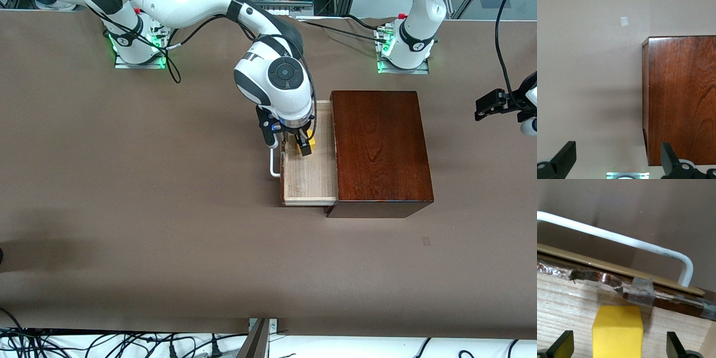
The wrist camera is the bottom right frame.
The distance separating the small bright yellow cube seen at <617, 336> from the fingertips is 17 millimetres.
